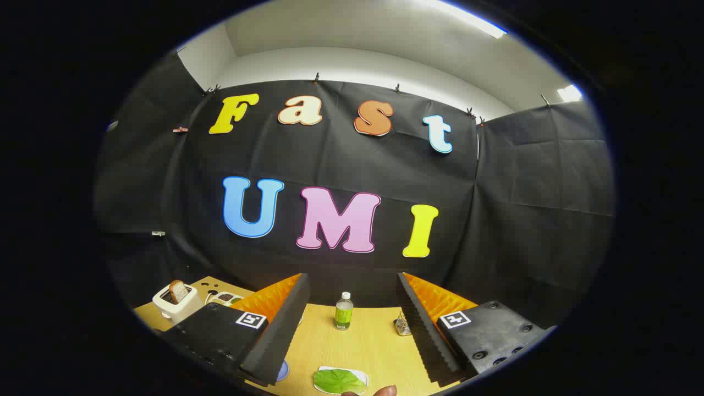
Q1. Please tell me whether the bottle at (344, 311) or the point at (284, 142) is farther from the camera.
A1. the point at (284, 142)

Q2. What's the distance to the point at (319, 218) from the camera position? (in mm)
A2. about 789 mm

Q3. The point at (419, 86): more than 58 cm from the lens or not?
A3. yes

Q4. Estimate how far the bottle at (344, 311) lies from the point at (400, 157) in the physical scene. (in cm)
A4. about 81.8 cm

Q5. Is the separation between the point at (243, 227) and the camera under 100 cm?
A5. yes

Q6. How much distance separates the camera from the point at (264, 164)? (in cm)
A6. about 77.6 cm

